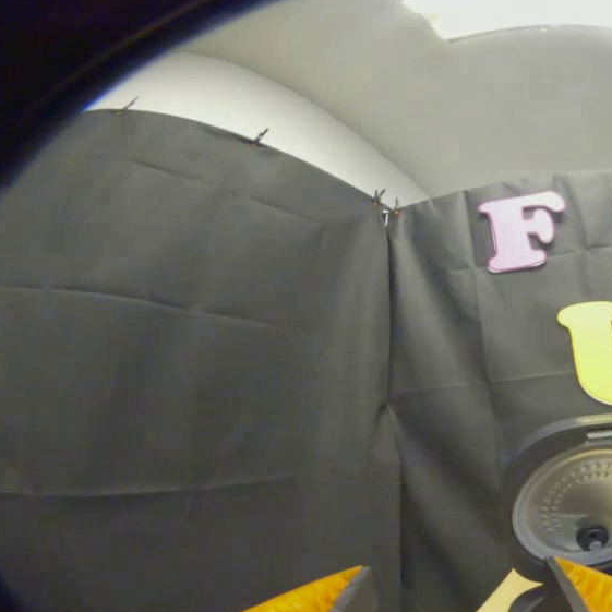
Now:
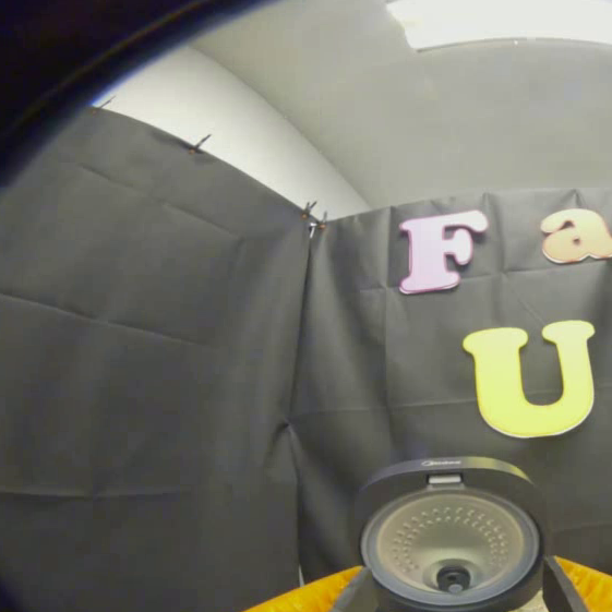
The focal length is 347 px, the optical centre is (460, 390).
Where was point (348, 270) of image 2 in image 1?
[432, 252]
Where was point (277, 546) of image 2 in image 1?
[382, 526]
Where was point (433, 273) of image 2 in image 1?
[519, 252]
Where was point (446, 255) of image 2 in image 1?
[529, 235]
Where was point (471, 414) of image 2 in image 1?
[571, 385]
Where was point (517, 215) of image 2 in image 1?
[590, 195]
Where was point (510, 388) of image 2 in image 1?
[606, 359]
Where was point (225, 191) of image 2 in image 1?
[295, 183]
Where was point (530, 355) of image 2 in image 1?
out of view
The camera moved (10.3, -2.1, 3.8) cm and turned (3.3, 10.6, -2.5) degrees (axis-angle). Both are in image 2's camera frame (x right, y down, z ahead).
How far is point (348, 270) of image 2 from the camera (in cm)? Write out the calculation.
Match in image 1: (432, 252)
Lens distortion: too large to triangulate
Depth ~ 112.1 cm
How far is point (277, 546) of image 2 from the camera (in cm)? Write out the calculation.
Match in image 1: (382, 526)
Lens distortion: too large to triangulate
Depth ~ 78.9 cm
